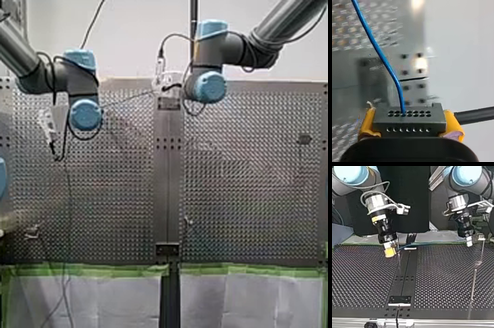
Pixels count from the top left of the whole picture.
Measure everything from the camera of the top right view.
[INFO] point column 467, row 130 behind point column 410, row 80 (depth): 8 cm
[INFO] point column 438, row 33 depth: 41 cm
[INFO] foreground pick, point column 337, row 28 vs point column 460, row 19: Point column 337, row 28
